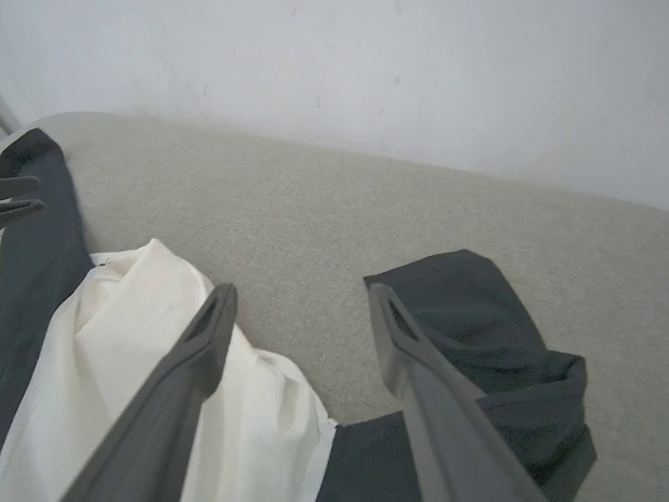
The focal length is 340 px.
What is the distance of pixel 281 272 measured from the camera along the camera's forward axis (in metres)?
0.301

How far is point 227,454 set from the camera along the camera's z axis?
0.658 feet

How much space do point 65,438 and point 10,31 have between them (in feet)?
3.142

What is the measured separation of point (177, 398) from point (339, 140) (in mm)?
585

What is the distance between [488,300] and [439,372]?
0.221 meters

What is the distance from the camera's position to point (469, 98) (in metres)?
0.484

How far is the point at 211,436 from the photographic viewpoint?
0.205m

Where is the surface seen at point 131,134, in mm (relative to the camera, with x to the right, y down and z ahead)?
(-312, -178, 497)

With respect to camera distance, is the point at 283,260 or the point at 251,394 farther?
the point at 283,260

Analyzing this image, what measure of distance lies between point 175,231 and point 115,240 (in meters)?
0.062

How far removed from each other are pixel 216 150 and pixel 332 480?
1.339 ft

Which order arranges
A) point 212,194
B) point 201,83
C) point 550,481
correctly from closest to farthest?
point 550,481 < point 212,194 < point 201,83

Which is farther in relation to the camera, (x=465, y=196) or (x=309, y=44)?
(x=309, y=44)

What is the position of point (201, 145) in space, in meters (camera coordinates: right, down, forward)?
(-0.189, -0.149, 0.468)

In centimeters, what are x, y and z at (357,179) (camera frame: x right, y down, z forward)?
(2.5, -8.3, 40.5)

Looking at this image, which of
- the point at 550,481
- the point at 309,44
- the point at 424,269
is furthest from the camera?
the point at 309,44

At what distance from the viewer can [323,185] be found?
0.395 metres

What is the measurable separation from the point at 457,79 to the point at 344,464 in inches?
18.60

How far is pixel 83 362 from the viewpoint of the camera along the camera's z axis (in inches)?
8.85

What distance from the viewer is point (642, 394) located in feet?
0.804

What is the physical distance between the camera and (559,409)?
0.212 metres

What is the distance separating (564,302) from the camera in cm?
29.2

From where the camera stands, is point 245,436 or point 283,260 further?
point 283,260
